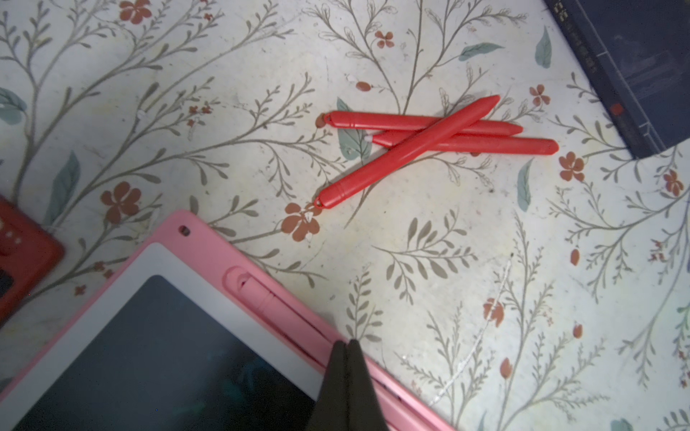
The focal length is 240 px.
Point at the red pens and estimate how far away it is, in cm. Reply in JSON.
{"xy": [429, 134], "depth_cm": 12.2}
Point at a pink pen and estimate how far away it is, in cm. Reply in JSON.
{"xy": [267, 298], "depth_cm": 9.9}
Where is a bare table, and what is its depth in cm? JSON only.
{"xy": [447, 261], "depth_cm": 12.1}
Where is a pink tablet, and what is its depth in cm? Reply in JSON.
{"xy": [202, 239], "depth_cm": 10.0}
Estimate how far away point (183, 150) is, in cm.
10.9
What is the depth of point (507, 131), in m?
0.138
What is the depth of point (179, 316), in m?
0.094
